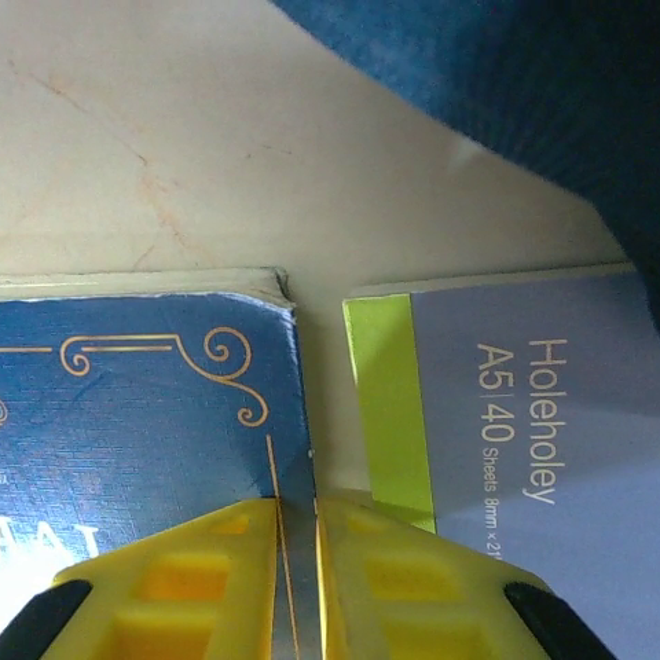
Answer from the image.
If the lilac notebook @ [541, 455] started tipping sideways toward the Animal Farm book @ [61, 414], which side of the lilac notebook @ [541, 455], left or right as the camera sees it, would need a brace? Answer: left
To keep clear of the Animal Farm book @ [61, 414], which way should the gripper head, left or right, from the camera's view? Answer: right
